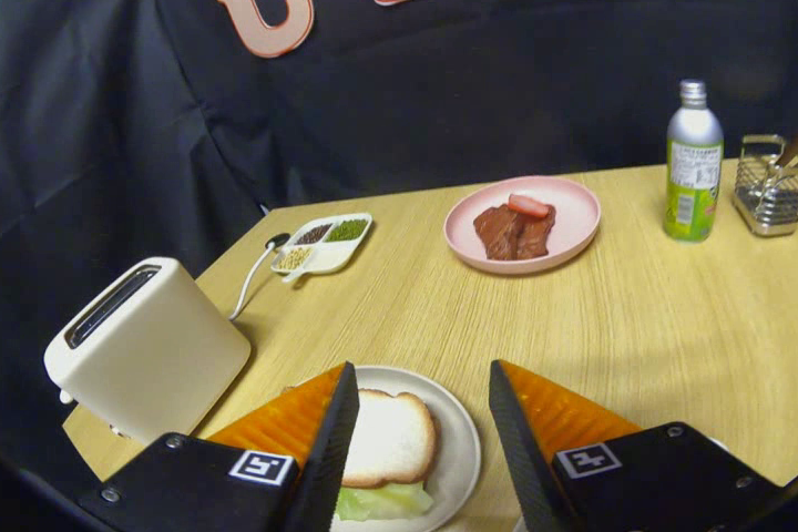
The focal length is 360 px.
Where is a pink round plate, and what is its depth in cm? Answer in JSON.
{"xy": [576, 224], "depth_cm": 42.5}
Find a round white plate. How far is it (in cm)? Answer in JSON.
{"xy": [459, 461], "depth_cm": 20.0}
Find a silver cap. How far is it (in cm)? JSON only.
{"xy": [693, 91], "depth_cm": 24.8}
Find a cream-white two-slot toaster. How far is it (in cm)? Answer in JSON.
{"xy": [145, 350], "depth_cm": 24.5}
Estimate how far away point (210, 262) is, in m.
0.958
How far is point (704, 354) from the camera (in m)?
0.210
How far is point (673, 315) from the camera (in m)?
0.258
